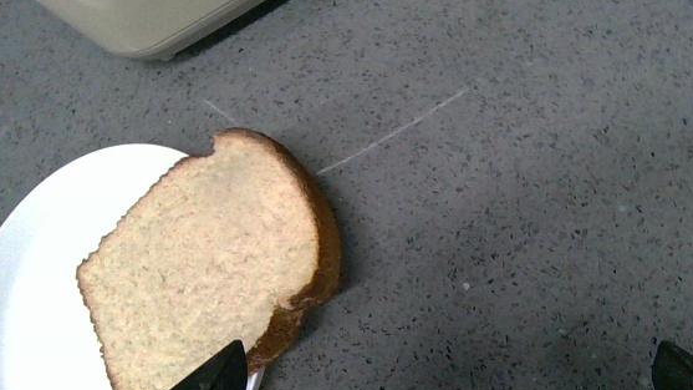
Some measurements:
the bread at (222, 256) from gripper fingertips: 5 inches.
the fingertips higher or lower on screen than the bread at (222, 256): Lower.
